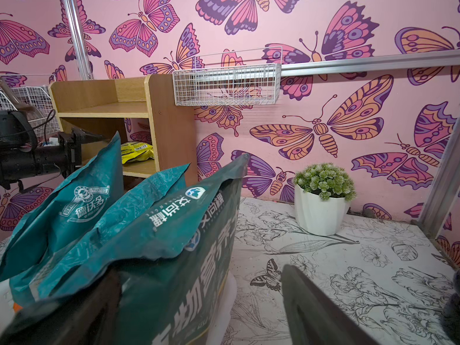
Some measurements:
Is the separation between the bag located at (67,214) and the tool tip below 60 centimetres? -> Yes.
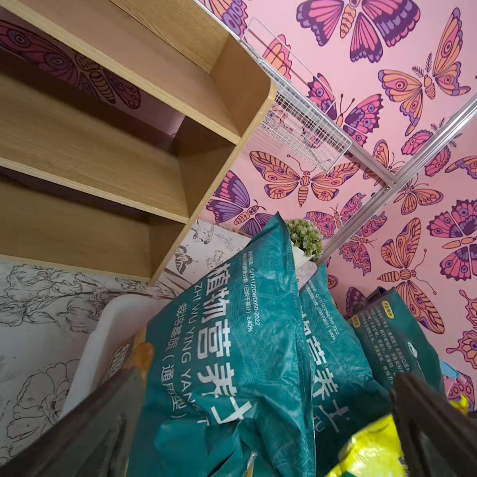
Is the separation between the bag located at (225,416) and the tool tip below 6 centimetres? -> No.
